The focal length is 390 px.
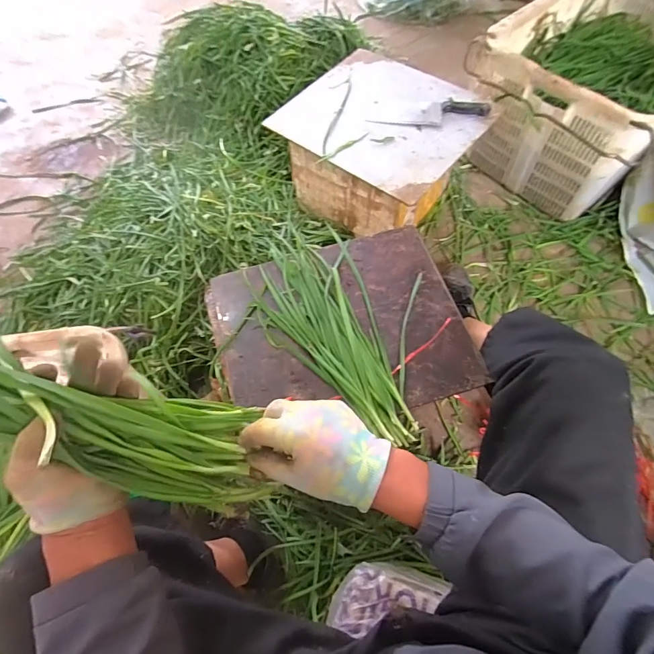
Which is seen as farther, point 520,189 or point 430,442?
point 520,189

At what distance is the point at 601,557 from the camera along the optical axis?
1.079 ft

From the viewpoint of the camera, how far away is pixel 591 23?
3.603ft

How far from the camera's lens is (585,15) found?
1.10m

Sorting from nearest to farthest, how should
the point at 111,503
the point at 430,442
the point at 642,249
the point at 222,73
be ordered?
the point at 111,503 < the point at 430,442 < the point at 642,249 < the point at 222,73

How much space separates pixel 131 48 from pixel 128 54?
2.09 inches

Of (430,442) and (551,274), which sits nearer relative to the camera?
(430,442)

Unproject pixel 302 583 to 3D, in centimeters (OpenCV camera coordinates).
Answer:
(-4.8, 50.4, 75.9)

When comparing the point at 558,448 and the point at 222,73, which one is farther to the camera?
the point at 222,73

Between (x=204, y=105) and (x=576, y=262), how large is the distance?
1.27m

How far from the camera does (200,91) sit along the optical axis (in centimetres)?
131.9

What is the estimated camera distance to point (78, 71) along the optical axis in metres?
1.70

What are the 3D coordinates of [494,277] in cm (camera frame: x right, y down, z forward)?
(45.7, -13.5, 105.1)

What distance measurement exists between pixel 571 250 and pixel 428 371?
0.69 m

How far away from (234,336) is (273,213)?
56.3 centimetres

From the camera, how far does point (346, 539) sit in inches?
29.80

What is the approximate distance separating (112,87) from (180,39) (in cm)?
48.9

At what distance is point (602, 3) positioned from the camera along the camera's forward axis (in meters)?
1.09

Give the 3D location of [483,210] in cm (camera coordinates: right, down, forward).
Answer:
(46.7, -34.7, 114.8)

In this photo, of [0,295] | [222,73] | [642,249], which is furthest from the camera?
[222,73]

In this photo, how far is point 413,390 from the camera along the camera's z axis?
675 millimetres

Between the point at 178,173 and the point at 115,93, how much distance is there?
745 mm

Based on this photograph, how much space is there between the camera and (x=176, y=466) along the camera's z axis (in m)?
0.34
